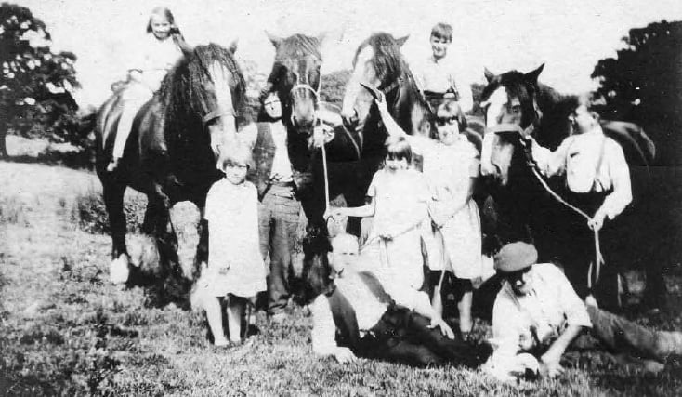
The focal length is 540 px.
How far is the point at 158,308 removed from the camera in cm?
457

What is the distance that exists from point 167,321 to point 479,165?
283 cm

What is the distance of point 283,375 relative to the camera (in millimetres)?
3912

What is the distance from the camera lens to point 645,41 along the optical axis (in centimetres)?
437

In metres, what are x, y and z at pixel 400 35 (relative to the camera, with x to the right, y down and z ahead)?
(0.49, -1.33, 4.43)

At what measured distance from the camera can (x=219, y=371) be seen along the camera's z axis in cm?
399

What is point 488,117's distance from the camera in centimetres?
411

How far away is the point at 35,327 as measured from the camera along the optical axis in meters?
4.41

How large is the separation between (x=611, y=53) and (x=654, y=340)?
7.41 feet

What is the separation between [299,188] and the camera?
4.50 m

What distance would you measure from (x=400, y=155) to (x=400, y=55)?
0.84 m

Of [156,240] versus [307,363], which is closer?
[307,363]

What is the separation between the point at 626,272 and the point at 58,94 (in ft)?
16.4

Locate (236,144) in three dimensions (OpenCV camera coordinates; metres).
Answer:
(-0.81, -0.42, 4.22)

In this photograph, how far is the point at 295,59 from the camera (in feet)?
14.0

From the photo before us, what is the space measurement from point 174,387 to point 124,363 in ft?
1.75

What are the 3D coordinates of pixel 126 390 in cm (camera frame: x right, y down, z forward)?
(-158, 142, 400)

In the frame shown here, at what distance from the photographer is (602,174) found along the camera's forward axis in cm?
418

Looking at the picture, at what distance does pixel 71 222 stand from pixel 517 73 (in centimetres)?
391
